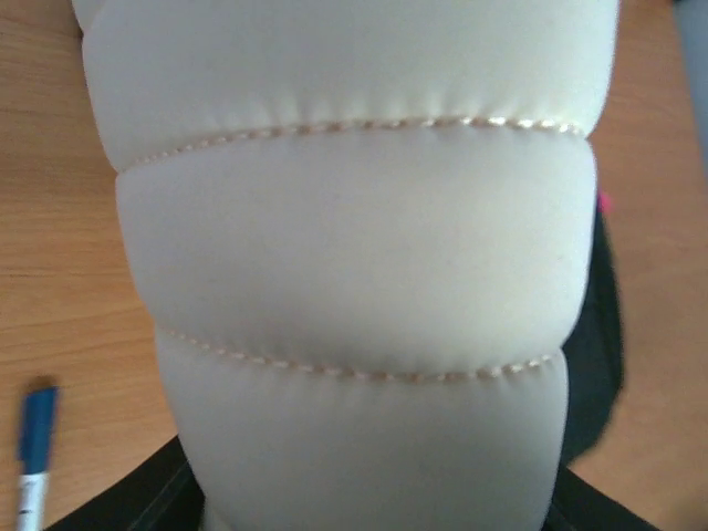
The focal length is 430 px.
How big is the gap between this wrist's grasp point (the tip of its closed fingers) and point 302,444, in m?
0.04

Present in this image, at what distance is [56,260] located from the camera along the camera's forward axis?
237 mm

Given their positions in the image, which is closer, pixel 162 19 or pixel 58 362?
pixel 162 19

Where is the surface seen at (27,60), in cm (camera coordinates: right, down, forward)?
(-18.3, -11.8, 24.4)

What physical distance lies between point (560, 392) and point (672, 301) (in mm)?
563

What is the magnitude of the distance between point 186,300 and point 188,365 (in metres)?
0.01

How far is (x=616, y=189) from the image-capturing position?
485mm

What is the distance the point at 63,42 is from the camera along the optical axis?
0.25 metres

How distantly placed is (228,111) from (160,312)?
0.03 metres

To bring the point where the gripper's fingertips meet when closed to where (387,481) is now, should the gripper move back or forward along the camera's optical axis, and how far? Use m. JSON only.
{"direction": "back", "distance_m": 0.040}

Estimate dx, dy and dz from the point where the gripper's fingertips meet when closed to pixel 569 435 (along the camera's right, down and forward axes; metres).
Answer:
(0.158, 0.087, 0.216)

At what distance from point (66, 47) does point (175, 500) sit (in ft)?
0.96

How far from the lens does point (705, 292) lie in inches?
21.19

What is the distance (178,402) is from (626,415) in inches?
19.75

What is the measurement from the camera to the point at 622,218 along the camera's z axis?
0.48m

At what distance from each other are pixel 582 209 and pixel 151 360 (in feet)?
0.82

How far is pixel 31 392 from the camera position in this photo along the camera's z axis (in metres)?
0.22

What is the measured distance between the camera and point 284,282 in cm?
5.4

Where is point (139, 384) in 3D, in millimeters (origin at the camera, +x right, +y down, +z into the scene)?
(-121, 67, 247)

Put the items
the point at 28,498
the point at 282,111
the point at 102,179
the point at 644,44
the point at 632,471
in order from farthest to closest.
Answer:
the point at 644,44, the point at 632,471, the point at 102,179, the point at 28,498, the point at 282,111

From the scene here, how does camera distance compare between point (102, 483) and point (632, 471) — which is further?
point (632, 471)

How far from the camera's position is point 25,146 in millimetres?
238

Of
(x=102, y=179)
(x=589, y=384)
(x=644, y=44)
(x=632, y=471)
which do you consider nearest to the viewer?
(x=102, y=179)

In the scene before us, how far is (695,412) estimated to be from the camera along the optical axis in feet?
1.62

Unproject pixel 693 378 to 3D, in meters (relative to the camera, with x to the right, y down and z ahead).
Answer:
(0.402, 0.130, 0.501)

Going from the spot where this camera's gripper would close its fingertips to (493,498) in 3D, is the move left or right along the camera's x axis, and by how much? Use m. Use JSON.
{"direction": "right", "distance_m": 0.018}

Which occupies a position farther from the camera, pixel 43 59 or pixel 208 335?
pixel 43 59
